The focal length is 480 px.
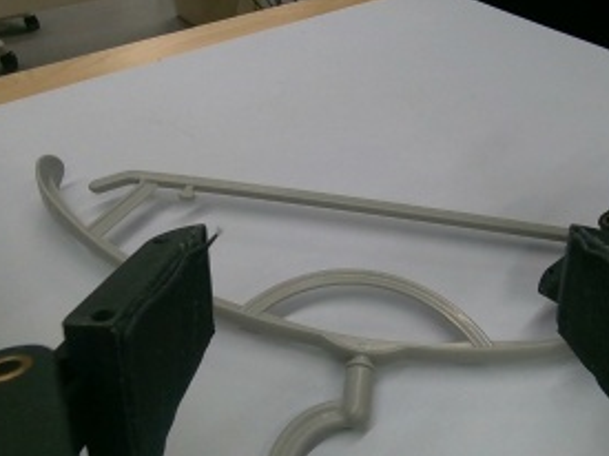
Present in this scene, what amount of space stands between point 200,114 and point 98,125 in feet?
0.245

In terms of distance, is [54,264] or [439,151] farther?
[439,151]

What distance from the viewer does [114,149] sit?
347 millimetres

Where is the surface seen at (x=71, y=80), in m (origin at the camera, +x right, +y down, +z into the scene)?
(-0.212, -0.135, 0.452)

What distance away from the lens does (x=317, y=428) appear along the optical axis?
7.89 inches

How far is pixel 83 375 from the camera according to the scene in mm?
70

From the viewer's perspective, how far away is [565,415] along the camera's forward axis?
20.7 centimetres

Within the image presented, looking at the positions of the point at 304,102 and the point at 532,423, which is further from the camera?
the point at 304,102

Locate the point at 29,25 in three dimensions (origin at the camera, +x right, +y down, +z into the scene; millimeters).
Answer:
(-1030, -764, 1864)

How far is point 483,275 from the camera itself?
26.6 centimetres

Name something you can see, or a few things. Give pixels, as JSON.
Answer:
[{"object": "hanger", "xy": [364, 204]}]

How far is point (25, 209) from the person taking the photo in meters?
0.301

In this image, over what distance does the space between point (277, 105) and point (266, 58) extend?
0.087m

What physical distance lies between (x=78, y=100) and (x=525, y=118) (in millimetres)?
364

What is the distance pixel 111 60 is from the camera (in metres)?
0.482

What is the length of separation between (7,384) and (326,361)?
17.5 centimetres

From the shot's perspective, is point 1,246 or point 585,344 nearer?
point 585,344

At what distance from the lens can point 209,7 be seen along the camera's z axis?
1.835 metres
